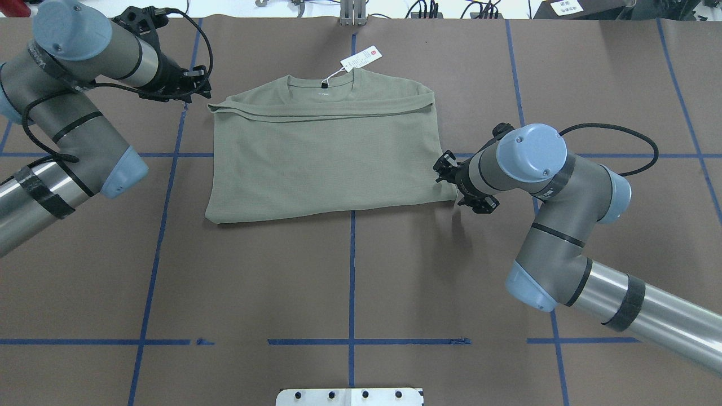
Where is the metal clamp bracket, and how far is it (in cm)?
(300, 4), 119.2 cm
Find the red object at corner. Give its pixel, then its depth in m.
(11, 8), 1.110 m
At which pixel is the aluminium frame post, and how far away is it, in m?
(352, 12), 0.991 m
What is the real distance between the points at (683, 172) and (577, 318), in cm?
44.2
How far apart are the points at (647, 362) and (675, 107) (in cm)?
60.8
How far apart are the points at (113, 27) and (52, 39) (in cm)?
7.6
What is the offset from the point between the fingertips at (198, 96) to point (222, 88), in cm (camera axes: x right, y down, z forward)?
-0.2, -5.6, 14.2
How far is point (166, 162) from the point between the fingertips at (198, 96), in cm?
18.2
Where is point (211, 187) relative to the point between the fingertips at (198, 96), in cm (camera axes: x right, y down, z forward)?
1.0, 18.7, 4.3
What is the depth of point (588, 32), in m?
1.030
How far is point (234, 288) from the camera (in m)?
0.791
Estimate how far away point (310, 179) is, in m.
0.866
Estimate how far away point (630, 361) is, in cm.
75.0
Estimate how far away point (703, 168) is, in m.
0.896
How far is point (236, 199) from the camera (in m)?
0.833
